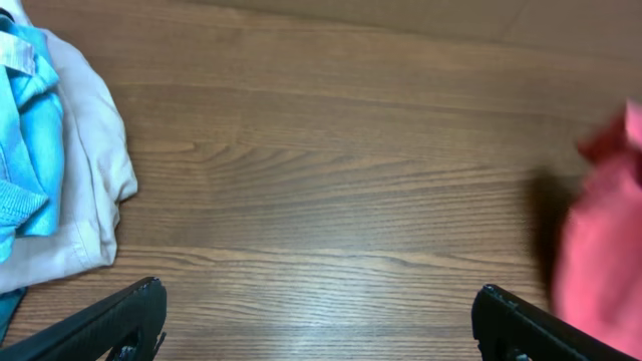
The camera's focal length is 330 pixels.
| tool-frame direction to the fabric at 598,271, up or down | down |
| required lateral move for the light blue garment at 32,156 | left |
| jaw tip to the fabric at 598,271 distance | 0.390 m |
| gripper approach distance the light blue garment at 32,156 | 0.147 m |
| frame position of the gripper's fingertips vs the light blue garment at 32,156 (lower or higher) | lower |
